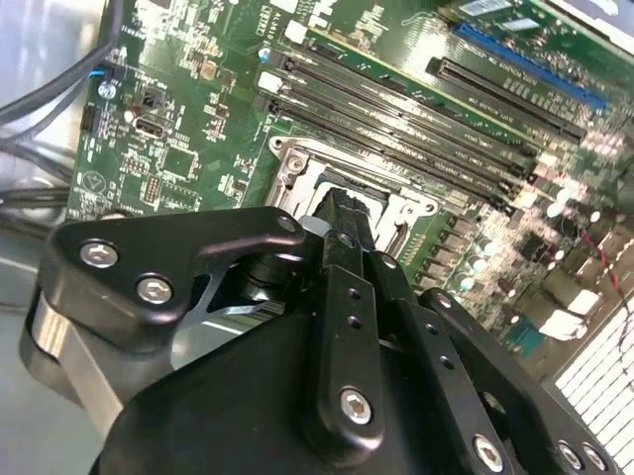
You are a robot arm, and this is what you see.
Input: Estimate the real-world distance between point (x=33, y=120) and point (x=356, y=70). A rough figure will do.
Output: Approximately 175 millimetres.
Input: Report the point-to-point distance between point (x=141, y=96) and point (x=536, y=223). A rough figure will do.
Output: Approximately 232 millimetres.
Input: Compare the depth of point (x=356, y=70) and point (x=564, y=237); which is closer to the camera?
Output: Point (x=356, y=70).
